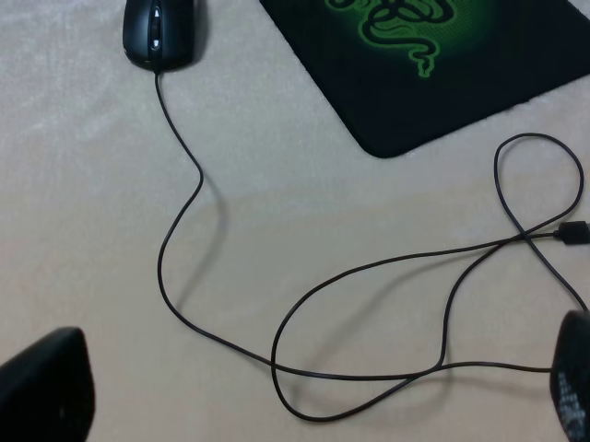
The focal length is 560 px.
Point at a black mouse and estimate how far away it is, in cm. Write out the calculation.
Position in the image: (159, 27)
Opposite edges: (123, 36), (194, 36)
Apparent span = 194 − 123 = 71 px
True span ≈ 5.7 cm
Depth = focal length × true span / apparent span = 560 × 5.7 / 71 = 45.0 cm
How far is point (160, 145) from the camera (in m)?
0.42
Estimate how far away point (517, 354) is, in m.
0.34
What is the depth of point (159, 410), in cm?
32.5
